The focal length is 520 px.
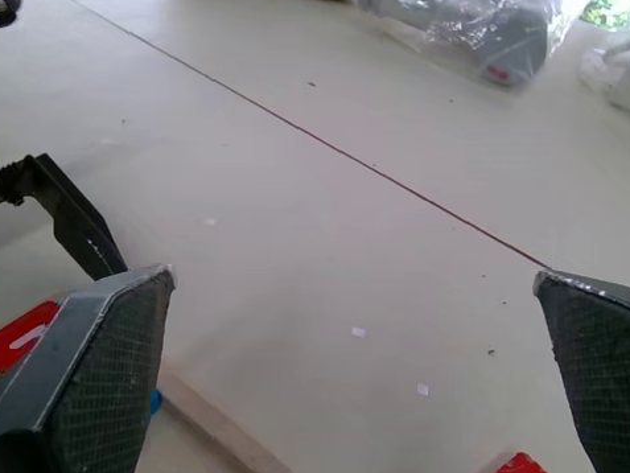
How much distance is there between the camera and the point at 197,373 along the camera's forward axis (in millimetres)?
194

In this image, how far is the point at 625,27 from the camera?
0.41 meters

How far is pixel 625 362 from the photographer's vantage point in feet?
0.25

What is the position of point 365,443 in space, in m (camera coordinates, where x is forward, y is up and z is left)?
(0.180, -0.073, -0.018)

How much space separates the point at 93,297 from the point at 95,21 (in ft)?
1.40

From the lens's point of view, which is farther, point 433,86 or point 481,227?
point 433,86

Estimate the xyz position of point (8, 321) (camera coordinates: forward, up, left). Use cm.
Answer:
(20.2, -3.5, 12.5)

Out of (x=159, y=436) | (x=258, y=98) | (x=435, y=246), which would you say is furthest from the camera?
(x=258, y=98)

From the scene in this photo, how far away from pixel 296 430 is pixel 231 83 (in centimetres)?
26.2

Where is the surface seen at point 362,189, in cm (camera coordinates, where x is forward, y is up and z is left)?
(29.0, 2.6, -2.6)

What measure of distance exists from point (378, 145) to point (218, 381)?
187 mm

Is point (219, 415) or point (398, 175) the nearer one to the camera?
point (219, 415)

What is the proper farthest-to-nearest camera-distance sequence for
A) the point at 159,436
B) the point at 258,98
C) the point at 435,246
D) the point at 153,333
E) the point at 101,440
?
1. the point at 258,98
2. the point at 435,246
3. the point at 159,436
4. the point at 153,333
5. the point at 101,440

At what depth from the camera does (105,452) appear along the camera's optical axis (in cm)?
6.7

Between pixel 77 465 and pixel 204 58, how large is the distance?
0.38 m

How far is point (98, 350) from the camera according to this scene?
0.07 m

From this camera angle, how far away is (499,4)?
426 millimetres

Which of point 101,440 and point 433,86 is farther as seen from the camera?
point 433,86

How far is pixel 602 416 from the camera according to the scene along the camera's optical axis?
3.14 inches

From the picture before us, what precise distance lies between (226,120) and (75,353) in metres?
0.28

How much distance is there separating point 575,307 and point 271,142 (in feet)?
0.81

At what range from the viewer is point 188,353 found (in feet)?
0.66

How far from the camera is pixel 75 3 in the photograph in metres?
0.46
